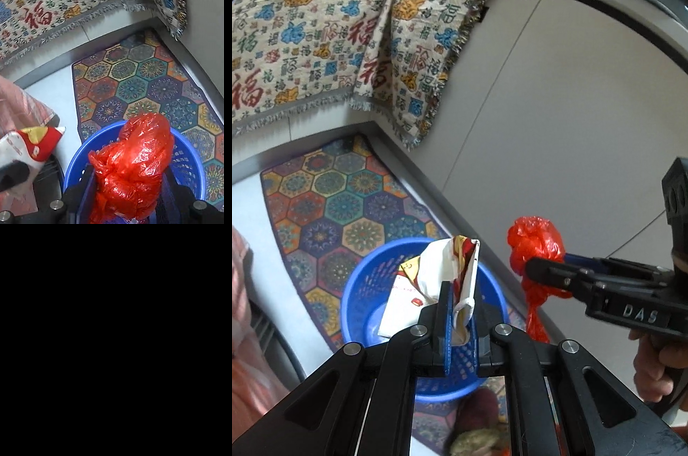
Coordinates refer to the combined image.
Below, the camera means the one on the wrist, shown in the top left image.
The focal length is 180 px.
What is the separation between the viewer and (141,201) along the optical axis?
0.311ft

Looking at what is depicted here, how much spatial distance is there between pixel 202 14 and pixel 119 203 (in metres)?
0.469

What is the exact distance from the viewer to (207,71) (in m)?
0.493

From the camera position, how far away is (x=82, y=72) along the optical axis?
0.863 meters

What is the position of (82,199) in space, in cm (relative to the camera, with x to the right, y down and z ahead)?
(-1.4, 4.0, 7.7)

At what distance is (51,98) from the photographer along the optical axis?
84.6 centimetres

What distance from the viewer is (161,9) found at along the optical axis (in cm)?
52.6

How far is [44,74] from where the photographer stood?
3.082 ft

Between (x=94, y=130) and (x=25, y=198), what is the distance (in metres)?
0.348

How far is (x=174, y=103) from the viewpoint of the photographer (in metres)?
0.604

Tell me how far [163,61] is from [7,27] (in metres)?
0.692

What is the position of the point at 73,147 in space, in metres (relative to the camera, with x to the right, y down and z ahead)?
(-0.141, 0.126, 0.648)

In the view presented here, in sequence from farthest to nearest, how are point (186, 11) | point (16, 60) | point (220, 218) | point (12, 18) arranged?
point (16, 60) > point (12, 18) > point (186, 11) > point (220, 218)

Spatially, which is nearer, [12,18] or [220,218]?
[220,218]

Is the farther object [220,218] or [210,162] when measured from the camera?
[210,162]

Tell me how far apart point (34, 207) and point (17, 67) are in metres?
0.704

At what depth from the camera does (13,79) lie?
0.890 m

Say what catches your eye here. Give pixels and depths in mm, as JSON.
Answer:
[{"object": "bunched red plastic bag", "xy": [137, 169], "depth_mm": 97}]
